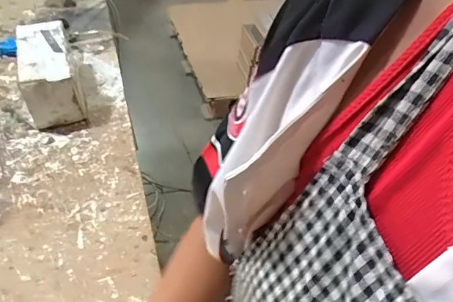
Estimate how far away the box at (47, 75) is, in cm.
84.2
